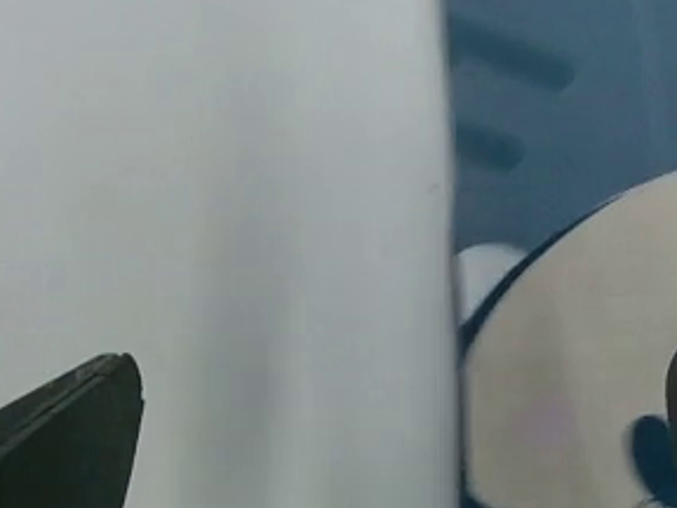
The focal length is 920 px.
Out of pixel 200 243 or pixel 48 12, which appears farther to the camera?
pixel 48 12

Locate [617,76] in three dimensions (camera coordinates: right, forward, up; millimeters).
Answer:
(66, 213, 42)

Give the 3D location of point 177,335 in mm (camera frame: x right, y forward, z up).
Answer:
(-39, 229, -20)

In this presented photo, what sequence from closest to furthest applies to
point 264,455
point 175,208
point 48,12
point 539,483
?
point 539,483 < point 264,455 < point 175,208 < point 48,12

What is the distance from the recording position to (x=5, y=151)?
0.841 feet

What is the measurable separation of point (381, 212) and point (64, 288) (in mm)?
86

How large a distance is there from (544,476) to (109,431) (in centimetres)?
10.0

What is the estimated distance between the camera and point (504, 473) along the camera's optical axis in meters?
0.198

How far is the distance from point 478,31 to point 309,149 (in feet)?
0.167

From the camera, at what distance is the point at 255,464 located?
0.709ft

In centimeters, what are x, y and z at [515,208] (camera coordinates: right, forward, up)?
(4.1, 21.2, 1.1)

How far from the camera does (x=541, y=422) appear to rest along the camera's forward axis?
0.652ft

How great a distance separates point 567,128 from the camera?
21.3cm

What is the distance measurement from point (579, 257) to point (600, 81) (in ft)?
0.141

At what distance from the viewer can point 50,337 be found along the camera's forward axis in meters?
0.239

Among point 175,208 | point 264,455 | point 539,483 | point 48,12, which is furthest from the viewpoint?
point 48,12

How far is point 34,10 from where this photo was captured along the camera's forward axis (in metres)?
0.265

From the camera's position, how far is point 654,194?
20.4 cm

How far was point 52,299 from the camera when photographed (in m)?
0.242

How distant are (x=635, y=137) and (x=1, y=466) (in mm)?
157

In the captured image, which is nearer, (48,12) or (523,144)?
(523,144)

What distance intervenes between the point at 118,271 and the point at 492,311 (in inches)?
3.79
